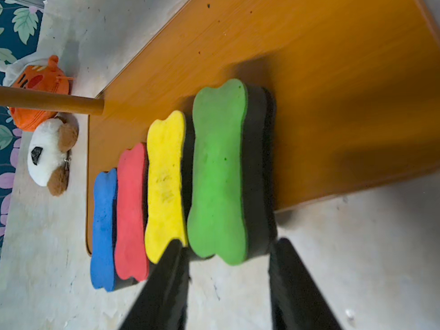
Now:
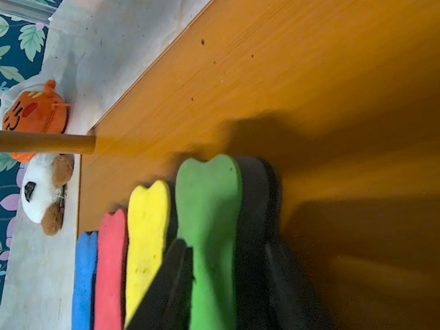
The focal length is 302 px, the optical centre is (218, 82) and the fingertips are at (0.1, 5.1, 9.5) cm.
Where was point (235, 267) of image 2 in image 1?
[241, 154]
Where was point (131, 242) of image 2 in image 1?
[151, 162]
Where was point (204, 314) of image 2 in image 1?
[217, 190]
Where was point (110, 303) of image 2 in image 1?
[132, 215]
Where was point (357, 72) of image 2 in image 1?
[329, 14]
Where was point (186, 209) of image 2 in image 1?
[202, 123]
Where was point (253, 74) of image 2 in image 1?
[252, 26]
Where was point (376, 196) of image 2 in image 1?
[339, 95]
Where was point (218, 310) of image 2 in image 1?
[228, 184]
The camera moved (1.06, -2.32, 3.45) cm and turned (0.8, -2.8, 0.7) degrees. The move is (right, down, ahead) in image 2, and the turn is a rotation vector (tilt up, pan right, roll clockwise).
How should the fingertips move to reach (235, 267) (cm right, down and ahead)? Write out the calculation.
In image 1: (241, 154)
Lens distortion: small
Corrected for the turn = (241, 154) rotated by (-0.8, 2.8, -0.7) degrees = (257, 158)
Parallax in y = 158 - 267 = -109 px
Pixels from centre = 158 - 82 = 76 px
Depth = (focal length × move down - pixels from centre × move ahead) / parallax = (302 × (-2.32) - 76 × 3.45) / (-109) = (-700.64 - 262.2) / (-109) = -962.84 / (-109) = 8.8 cm
Right of the camera ≈ 0.5 cm
Down from the camera ≈ 5.1 cm
Offset = (right, down, depth) - fingertips = (0.5, 5.1, 8.8) - (0.1, 5.1, 9.5) = (0.4, 0.0, -0.7) cm
Between the fingers? yes
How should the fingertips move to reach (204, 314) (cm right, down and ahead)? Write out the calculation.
In image 1: (217, 190)
Lens distortion: small
Corrected for the turn = (217, 190) rotated by (-0.8, 2.8, -0.7) degrees = (233, 195)
Parallax in y = 195 - 314 = -119 px
Pixels from centre = 195 - 82 = 113 px
Depth = (focal length × move down - pixels from centre × move ahead) / parallax = (302 × (-2.32) - 113 × 3.45) / (-119) = (-700.64 - 389.85) / (-119) = -1090.49 / (-119) = 9.2 cm
Right of the camera ≈ -0.4 cm
Down from the camera ≈ 6.6 cm
Offset = (right, down, depth) - fingertips = (-0.4, 6.6, 9.2) - (0.1, 5.1, 9.5) = (-0.5, 1.5, -0.3) cm
Between the fingers? maybe
